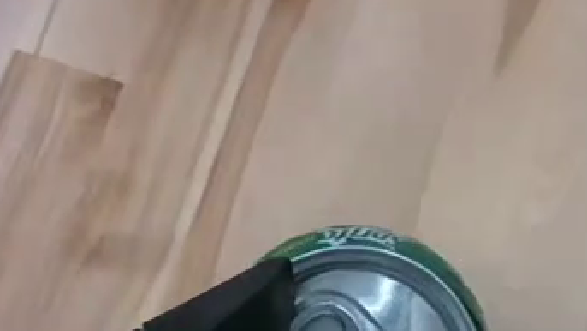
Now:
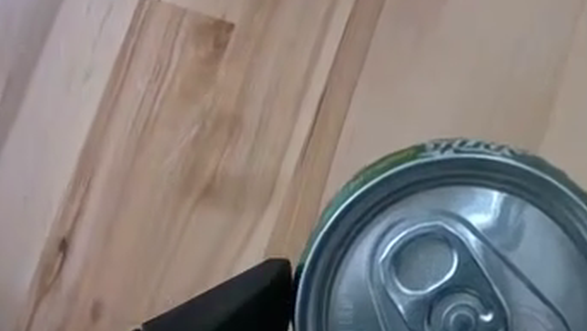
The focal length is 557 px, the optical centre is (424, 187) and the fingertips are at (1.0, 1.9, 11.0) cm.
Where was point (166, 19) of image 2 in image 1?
[45, 76]
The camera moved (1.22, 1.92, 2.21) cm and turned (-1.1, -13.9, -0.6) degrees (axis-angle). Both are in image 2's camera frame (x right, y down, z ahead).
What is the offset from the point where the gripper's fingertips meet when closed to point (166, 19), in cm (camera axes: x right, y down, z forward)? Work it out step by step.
Same point in image 1: (45, 76)
Lens distortion: small
Without the rotation = (45, 76) rotated by (1.1, 13.9, 0.6) degrees = (218, 76)
Disparity in y = 76 - 19 = 57 px
Pixels from centre = 76 - 187 = -111 px
Depth = (focal length * move down - pixels from centre * move ahead) / disparity = (557 * 1.92 - (-111) * 2.21) / 57 = (1069.44 - (-245.31)) / 57 = 1314.75 / 57 = 23.1 cm
Right of the camera = (x - centre x) * depth / focal length = (166 - 424) * 23.1 / 557 = -10.7 cm
Down from the camera = (y - centre y) * depth / focal length = (19 - 187) * 23.1 / 557 = -7.0 cm
Offset = (right, down, depth) - fingertips = (-10.7, -7.0, 23.1) - (1.0, 1.9, 11.0) = (-11.7, -8.9, 12.1) cm
Would closing now pinch that exact spot? no
